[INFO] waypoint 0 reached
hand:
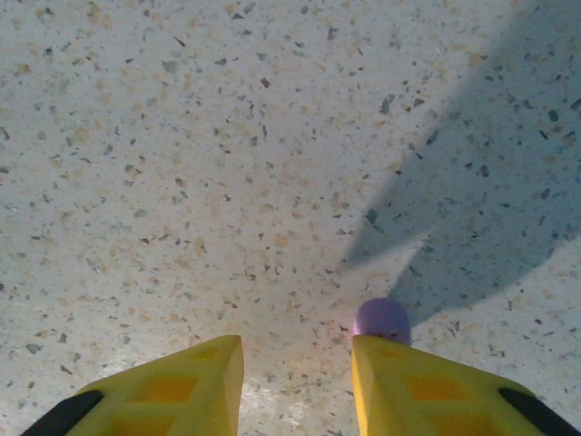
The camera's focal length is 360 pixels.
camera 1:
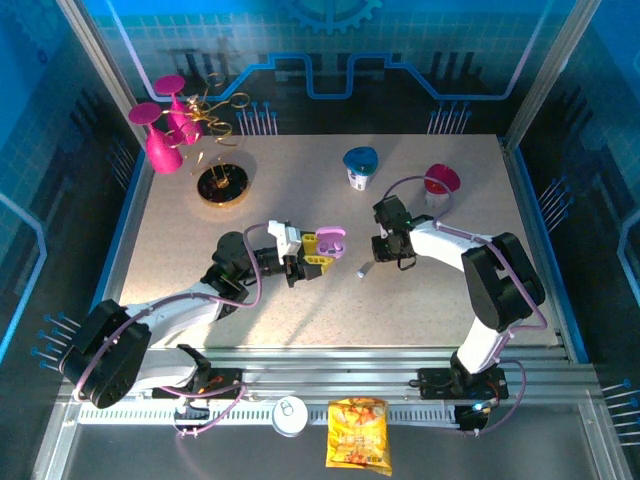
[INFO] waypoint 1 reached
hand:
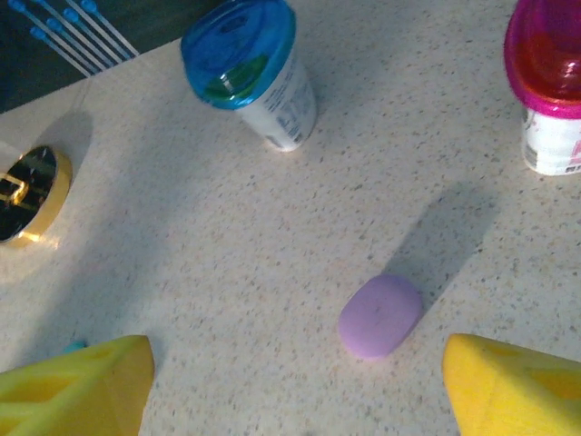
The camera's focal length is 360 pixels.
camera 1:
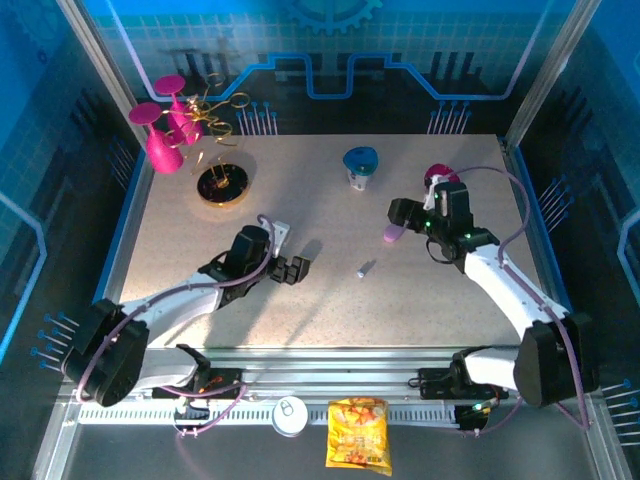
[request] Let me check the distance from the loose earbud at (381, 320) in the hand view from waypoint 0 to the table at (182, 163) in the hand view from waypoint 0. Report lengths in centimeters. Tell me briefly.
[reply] Around 7.3 cm, point to point.
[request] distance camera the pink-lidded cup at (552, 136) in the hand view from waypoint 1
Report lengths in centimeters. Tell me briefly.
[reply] Around 18.9 cm.
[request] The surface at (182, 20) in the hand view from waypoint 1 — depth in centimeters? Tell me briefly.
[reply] Approximately 48.1 cm.
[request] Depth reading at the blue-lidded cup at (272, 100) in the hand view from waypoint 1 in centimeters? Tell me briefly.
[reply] Somewhere near 26.9 cm.
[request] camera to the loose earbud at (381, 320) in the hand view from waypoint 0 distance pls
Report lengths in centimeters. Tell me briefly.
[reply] Around 10.0 cm.
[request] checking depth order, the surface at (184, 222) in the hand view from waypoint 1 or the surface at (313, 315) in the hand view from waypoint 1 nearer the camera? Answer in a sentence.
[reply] I'd say the surface at (313, 315) in the hand view from waypoint 1.
